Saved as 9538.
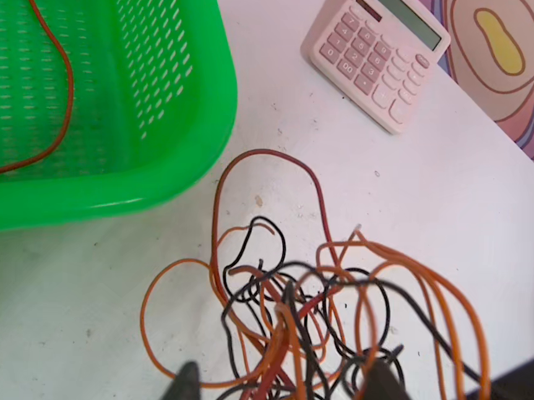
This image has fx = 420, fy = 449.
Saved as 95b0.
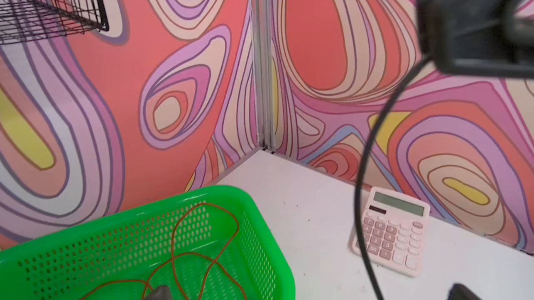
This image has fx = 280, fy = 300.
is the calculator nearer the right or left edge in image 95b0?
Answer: Right.
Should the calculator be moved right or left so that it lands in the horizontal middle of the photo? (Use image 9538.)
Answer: Left.
